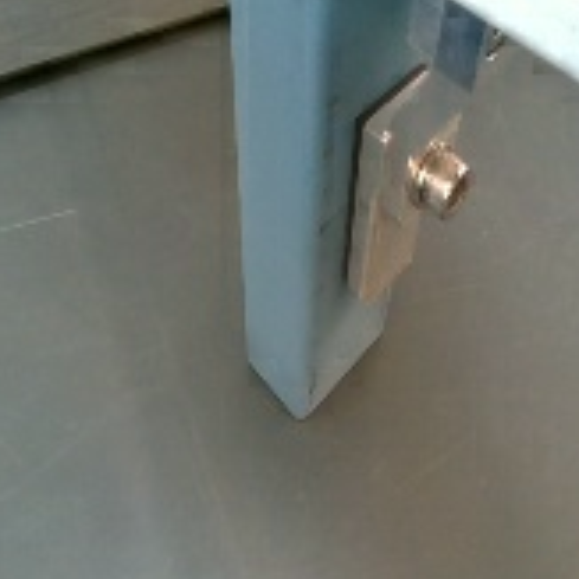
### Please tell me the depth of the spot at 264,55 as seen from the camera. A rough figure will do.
It's roughly 5 in from the lens.

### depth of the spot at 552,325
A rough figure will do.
The camera is 7 in from the spot at 552,325.

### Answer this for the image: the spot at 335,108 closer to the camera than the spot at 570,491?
yes

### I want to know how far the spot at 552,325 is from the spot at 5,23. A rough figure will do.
Somewhere around 9 in.

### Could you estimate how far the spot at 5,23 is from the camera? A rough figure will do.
I'd say 10 in.

